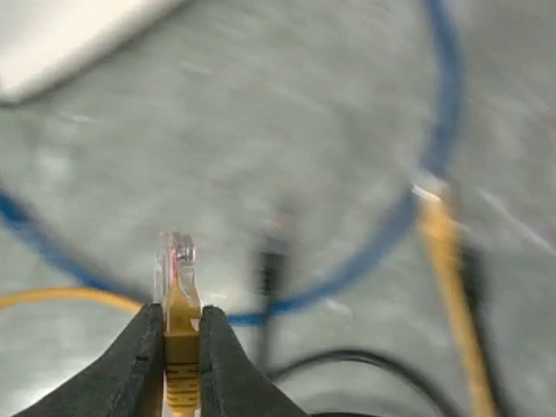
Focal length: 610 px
the point at <50, 333> camera distance - 0.337 m
distance from camera to the point at <524, 17> - 0.309 m
the point at <190, 375> vs the point at <478, 164> closest - the point at <190, 375>
Euclidean the point at <190, 375>–the point at <478, 164> - 0.215 m
estimated 3D distance, the point at <21, 170> to the point at <55, 310> - 0.085 m
the point at <161, 181> depth value - 0.333 m
